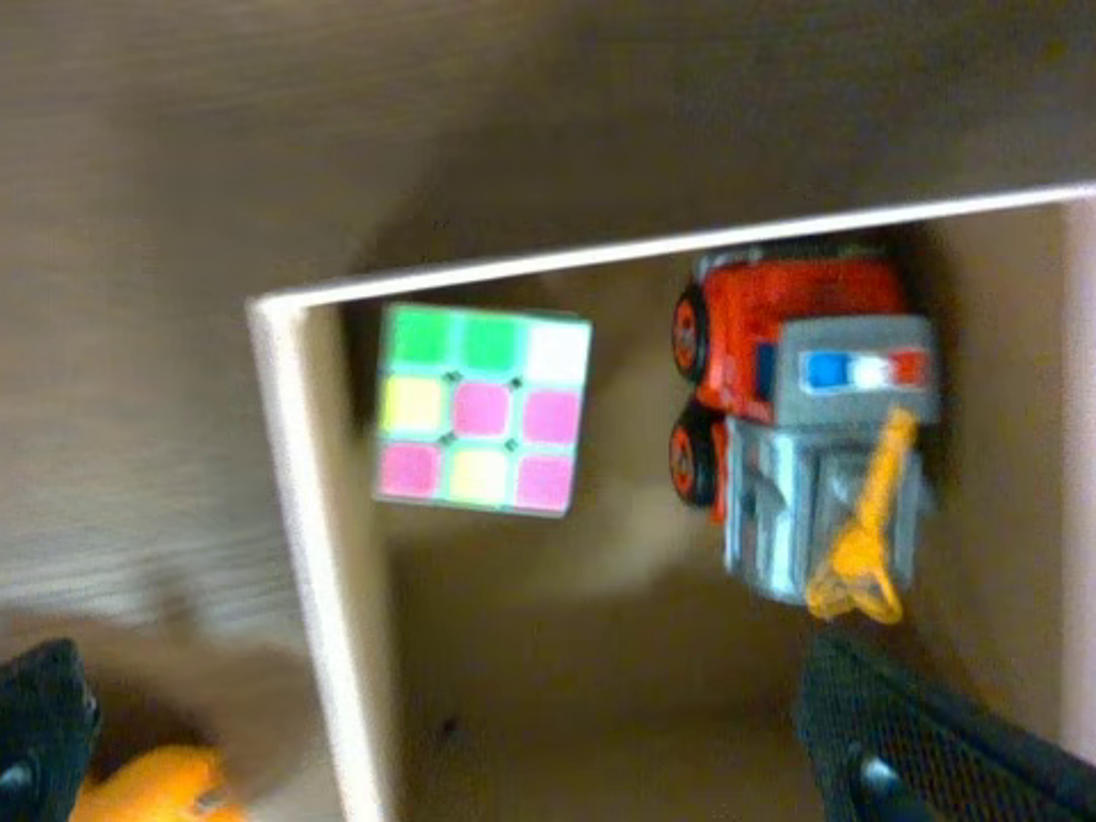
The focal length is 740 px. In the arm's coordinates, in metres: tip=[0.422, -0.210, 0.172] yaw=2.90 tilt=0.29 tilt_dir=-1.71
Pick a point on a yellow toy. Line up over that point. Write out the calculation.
Yellow toy: at (848, 585)
Spot straight below the gripper: (463, 459)
Offset right in the picture ~ 0.106 m
Offset up in the picture ~ -0.030 m
Picture right, in the arm's axes = (cos(yaw), sin(yaw)) = (cos(2.90), sin(2.90)) = (-0.971, 0.239)
Picture up, in the arm's axes = (-sin(yaw), cos(yaw)) = (-0.239, -0.971)
Move = offset right * picture right + offset up * picture up = 0.106 * (-0.971, 0.239) + (-0.030) * (-0.239, -0.971) = (-0.096, 0.054) m
Target = tip + move = (0.422, -0.210) + (-0.096, 0.054) = (0.326, -0.156) m
Length of the move = sqrt((-0.096)**2 + 0.054**2) = 0.110 m
Lined up already (within 0.02 m)? 0.110 >= 0.02, so no
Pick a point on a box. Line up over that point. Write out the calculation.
Box: at (558, 672)
Spot straight below the gripper: (463, 459)
Offset right in the picture ~ 0.037 m
Offset up in the picture ~ -0.100 m
Picture right, in the arm's axes = (cos(yaw), sin(yaw)) = (cos(2.90), sin(2.90)) = (-0.971, 0.239)
Picture up, in the arm's axes = (-sin(yaw), cos(yaw)) = (-0.239, -0.971)
Move = offset right * picture right + offset up * picture up = 0.037 * (-0.971, 0.239) + (-0.100) * (-0.239, -0.971) = (-0.012, 0.106) m
Target = tip + move = (0.422, -0.210) + (-0.012, 0.106) = (0.410, -0.104) m
Length of the move = sqrt((-0.012)**2 + 0.106**2) = 0.107 m
Lined up already (within 0.02 m)? 0.107 >= 0.02, so no
